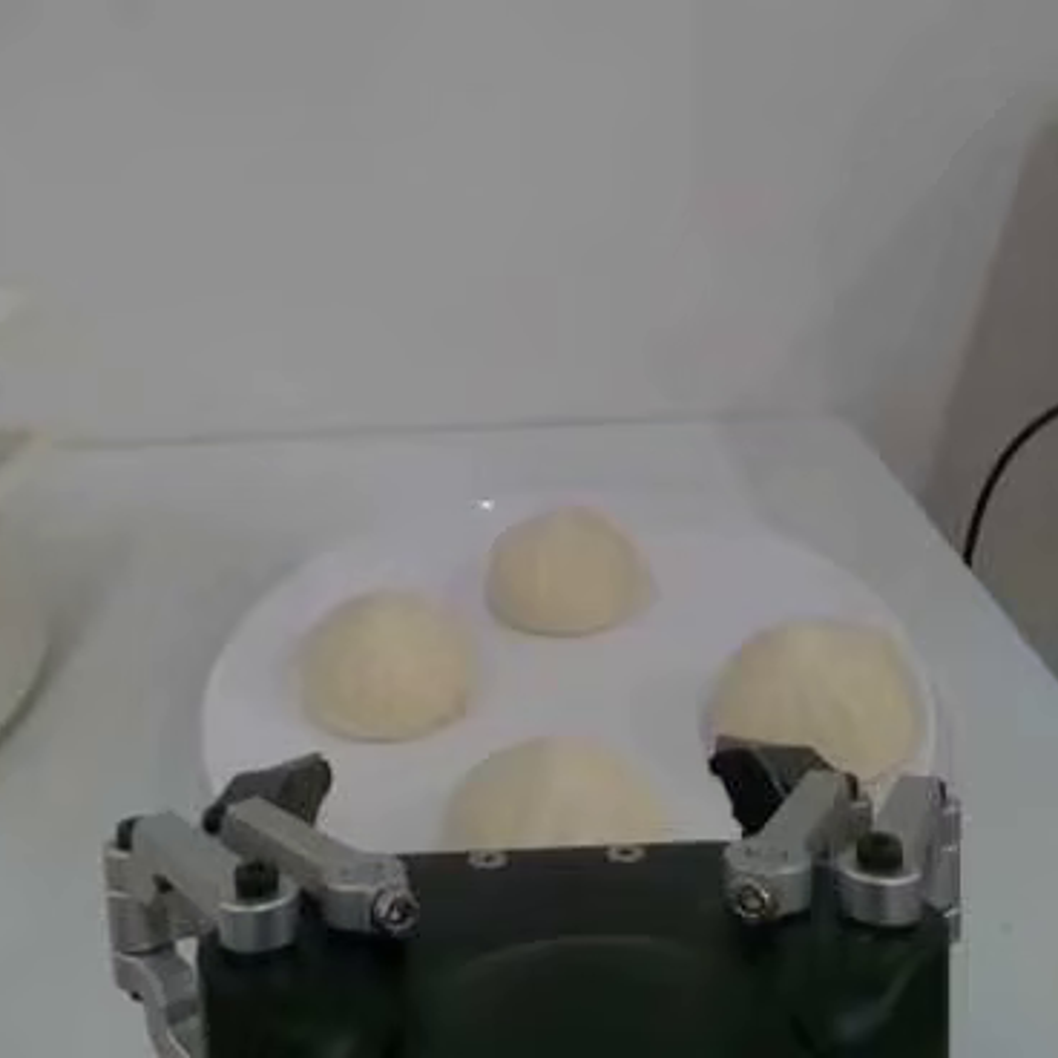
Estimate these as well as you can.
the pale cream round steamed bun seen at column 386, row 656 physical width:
8 centimeters
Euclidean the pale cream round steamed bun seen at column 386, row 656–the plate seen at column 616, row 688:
11 centimeters
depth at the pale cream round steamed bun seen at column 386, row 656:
43 centimeters
